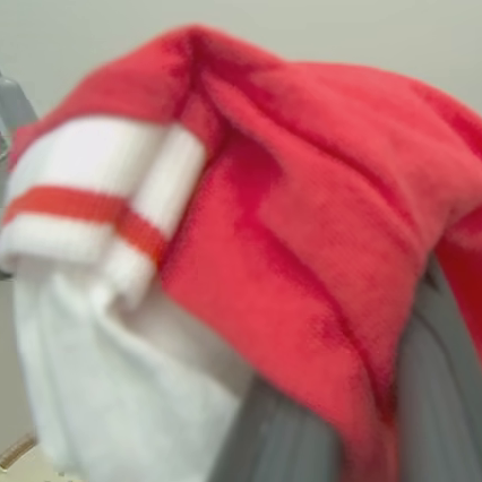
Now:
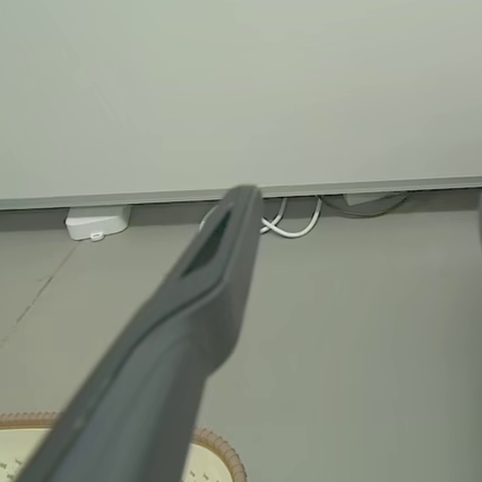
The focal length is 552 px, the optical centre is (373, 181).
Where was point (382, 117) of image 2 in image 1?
out of view
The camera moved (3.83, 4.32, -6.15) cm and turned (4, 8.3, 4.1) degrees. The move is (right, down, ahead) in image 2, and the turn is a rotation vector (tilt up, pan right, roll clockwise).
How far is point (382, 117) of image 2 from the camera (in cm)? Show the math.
Match in image 1: out of view, so can't triangulate
Depth by eye ≈ 80.7 cm
